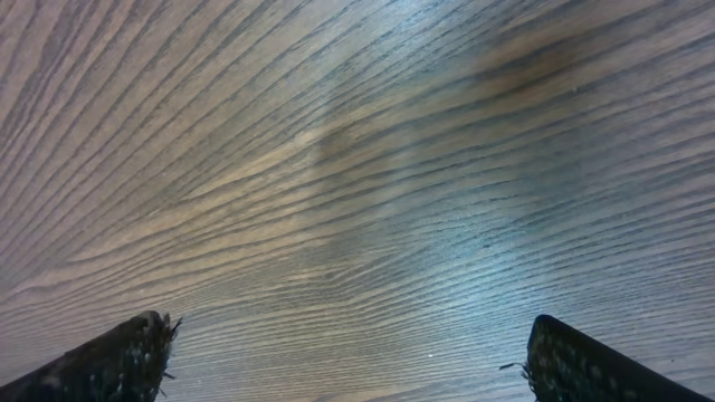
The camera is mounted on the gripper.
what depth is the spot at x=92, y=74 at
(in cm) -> The camera's distance to the spot at x=92, y=74 comes out to 18.5 centimetres.
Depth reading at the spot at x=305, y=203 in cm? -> The spot at x=305, y=203 lies at roughly 18.3 centimetres from the camera.
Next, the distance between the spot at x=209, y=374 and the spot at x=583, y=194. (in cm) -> The segment joining the spot at x=209, y=374 and the spot at x=583, y=194 has a length of 28.2 centimetres.
